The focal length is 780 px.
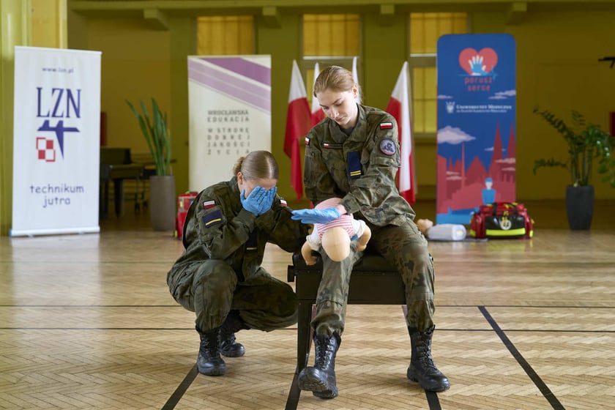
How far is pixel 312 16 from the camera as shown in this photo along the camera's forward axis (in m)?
12.5

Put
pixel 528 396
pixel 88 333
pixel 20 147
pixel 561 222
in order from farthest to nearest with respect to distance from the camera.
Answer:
pixel 561 222 → pixel 20 147 → pixel 88 333 → pixel 528 396

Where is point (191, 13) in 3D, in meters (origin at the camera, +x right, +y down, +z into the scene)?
(-1.81, -2.99, 12.18)

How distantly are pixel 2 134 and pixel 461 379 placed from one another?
6.23 metres

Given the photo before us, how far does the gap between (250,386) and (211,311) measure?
0.94 feet

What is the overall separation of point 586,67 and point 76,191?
27.6ft

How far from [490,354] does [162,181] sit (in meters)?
5.36

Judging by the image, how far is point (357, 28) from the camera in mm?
12414

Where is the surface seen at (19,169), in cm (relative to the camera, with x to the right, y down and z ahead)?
(-267, -33, 723)

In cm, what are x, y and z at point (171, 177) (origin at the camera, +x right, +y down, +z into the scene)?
(-138, -28, 793)

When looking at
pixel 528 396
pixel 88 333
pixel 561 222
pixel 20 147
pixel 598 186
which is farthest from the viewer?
pixel 598 186

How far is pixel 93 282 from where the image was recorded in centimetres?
481

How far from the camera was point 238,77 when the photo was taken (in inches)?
303

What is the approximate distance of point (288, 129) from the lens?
314 inches

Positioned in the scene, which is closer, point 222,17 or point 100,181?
point 100,181

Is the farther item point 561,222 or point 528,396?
point 561,222

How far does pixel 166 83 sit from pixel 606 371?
35.7 feet

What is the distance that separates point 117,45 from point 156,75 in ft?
2.61

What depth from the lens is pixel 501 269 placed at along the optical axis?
17.4 feet

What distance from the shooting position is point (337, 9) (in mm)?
11852

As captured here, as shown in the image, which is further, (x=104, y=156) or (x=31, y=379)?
(x=104, y=156)

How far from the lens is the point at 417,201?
12281 mm

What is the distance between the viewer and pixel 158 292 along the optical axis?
14.6ft
